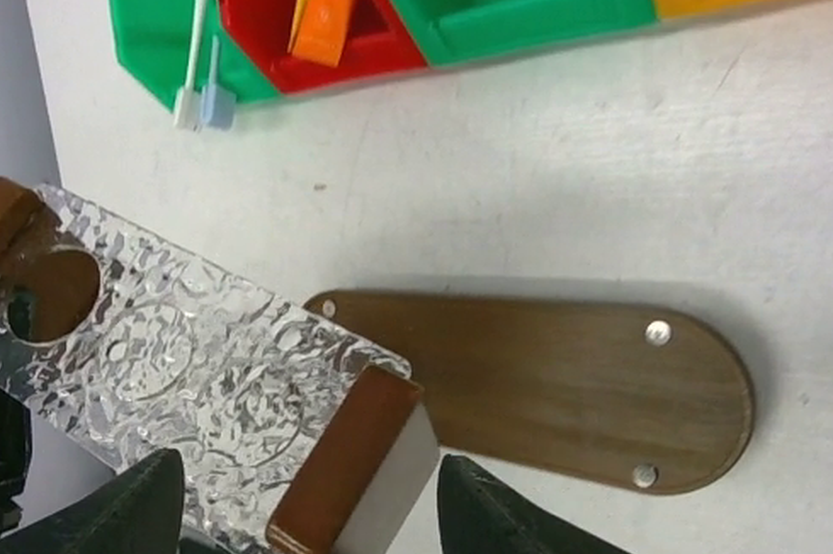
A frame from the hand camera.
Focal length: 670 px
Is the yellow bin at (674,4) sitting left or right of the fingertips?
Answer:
right
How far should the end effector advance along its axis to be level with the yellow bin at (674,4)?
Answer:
~22.2cm
